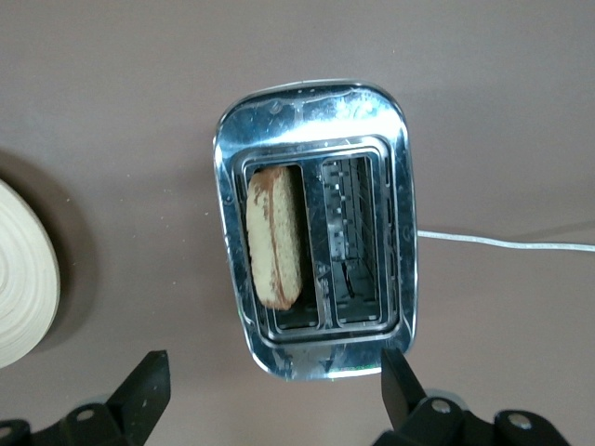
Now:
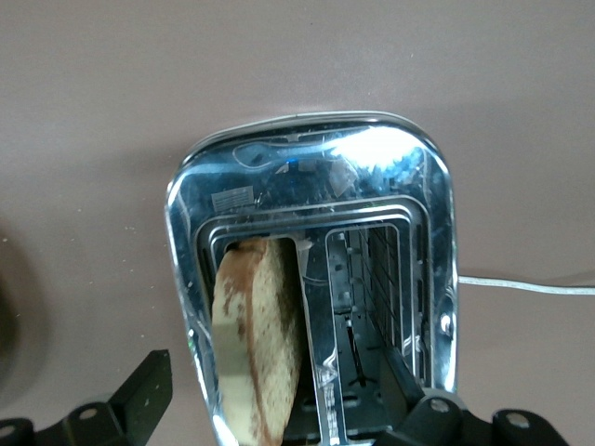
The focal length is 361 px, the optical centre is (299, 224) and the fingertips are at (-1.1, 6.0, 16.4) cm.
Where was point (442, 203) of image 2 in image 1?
[401, 140]
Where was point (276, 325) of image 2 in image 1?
[287, 229]
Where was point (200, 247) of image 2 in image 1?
[235, 173]
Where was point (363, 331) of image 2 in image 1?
[355, 269]
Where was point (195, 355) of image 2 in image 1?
[229, 255]
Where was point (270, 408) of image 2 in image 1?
[283, 275]
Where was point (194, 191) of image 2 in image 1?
[234, 131]
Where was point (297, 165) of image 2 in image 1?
[301, 113]
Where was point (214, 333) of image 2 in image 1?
[247, 219]
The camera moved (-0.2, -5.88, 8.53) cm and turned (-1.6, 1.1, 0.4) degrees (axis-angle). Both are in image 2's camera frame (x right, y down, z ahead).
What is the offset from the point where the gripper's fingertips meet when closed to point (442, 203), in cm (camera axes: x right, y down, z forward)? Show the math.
In image 1: (401, 140)
Lens distortion: small
Without the rotation = (401, 140) rotated by (1.6, -1.1, -0.4) degrees = (394, 129)
Parallax in y = 129 - 203 = -74 px
Pixels from centre = 129 - 224 = -95 px
Depth = (focal length × move down - pixels from centre × move ahead) / parallax = (361 × (-5.88) - (-95) × 8.53) / (-74) = (-2122.68 - (-810.35)) / (-74) = -1312.33 / (-74) = 17.7 cm
Right of the camera = (x - centre x) × depth / focal length = (442 - 299) × 17.7 / 361 = 7.0 cm
Down from the camera = (y - centre y) × depth / focal length = (203 - 224) × 17.7 / 361 = -1.0 cm
Offset = (right, down, depth) - fingertips = (7.0, -1.0, 17.7) - (-1.1, 6.0, 16.4) = (8.1, -7.0, 1.3) cm
Between the fingers? no
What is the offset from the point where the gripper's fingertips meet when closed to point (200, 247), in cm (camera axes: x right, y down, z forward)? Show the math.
In image 1: (235, 173)
Lens distortion: small
Without the rotation = (235, 173) rotated by (1.6, -1.1, -0.4) degrees = (227, 163)
Parallax in y = 163 - 247 = -84 px
Pixels from centre = 163 - 224 = -61 px
Depth = (focal length × move down - pixels from centre × move ahead) / parallax = (361 × (-5.88) - (-61) × 8.53) / (-84) = (-2122.68 - (-520.33)) / (-84) = -1602.35 / (-84) = 19.1 cm
Right of the camera = (x - centre x) × depth / focal length = (200 - 299) × 19.1 / 361 = -5.2 cm
Down from the camera = (y - centre y) × depth / focal length = (247 - 224) × 19.1 / 361 = 1.2 cm
Offset = (right, down, depth) - fingertips = (-5.2, 1.2, 19.1) - (-1.1, 6.0, 16.4) = (-4.1, -4.8, 2.7) cm
Between the fingers? no
